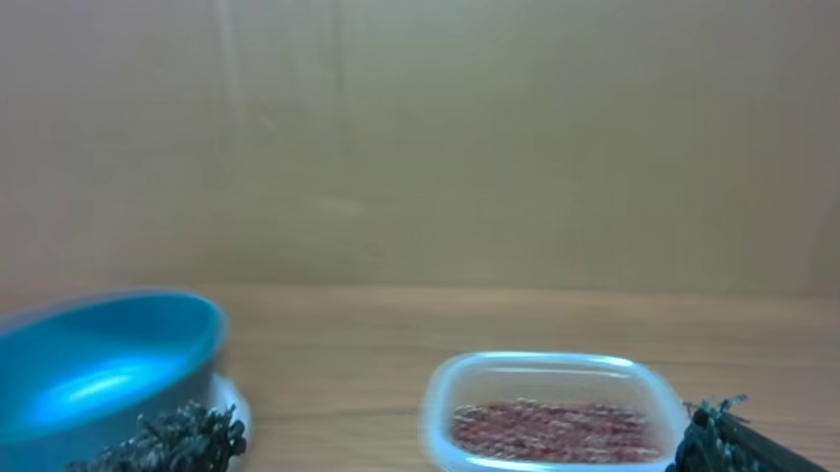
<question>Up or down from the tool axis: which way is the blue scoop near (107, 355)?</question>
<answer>down</answer>
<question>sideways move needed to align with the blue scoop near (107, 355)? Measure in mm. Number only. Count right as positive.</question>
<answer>-286</answer>
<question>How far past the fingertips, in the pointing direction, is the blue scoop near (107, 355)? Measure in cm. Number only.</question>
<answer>24</answer>
